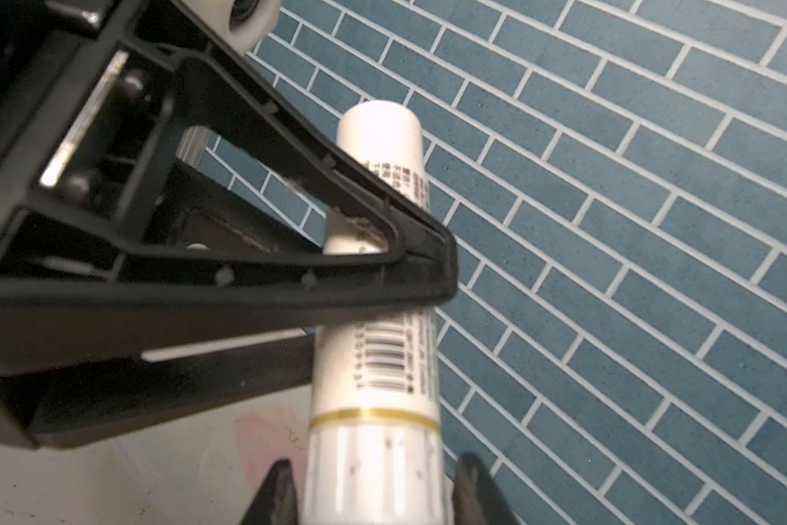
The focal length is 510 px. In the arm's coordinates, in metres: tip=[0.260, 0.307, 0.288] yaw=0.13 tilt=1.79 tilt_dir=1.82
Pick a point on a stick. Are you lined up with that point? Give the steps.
Stick: at (377, 382)
Spot straight below the gripper: (362, 482)
Offset right in the image ~ -0.007 m, ignoring height (the point only appears right of the landing spot because of the viewpoint)
Offset up in the image ~ 0.000 m
Image right, in the arm's axes = (cos(yaw), sin(yaw)) = (cos(0.13), sin(0.13)) = (0.992, 0.130)
Image up, in the arm's axes = (-sin(yaw), cos(yaw)) = (-0.130, 0.992)
Move = offset right * image right + offset up * image up = -0.007 * (0.992, 0.130) + 0.000 * (-0.130, 0.992) = (-0.007, -0.001) m
New position = tip + move = (0.260, 0.307) + (-0.007, -0.001) = (0.253, 0.306) m
Distance to move = sqrt((-0.007)**2 + (-0.001)**2) = 0.007 m
Lined up (within 0.02 m)? 0.007 < 0.02, so yes
